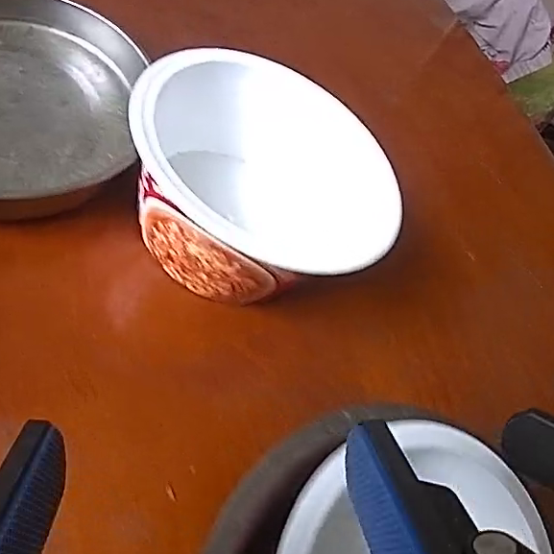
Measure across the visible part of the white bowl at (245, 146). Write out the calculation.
Actual size ≈ 10.7 cm
Edges: (137, 83), (395, 240)
Size in pixels = √((395 − 137)² + (240 − 83)²) = 302 px
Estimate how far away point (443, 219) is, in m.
0.318
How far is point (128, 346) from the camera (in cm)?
20.3
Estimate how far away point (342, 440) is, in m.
0.163
